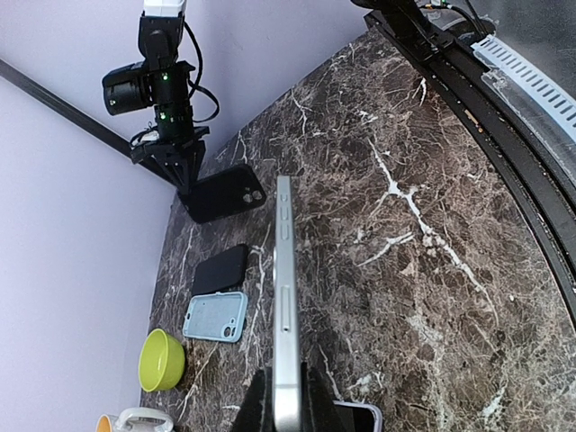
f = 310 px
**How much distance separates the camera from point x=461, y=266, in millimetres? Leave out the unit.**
245

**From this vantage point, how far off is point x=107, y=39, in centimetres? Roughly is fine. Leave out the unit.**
60

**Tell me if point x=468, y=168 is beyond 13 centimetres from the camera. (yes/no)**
yes

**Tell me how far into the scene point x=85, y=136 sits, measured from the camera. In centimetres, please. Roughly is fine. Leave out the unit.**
76

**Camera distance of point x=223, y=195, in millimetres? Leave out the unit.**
486

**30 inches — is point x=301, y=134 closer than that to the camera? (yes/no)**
yes

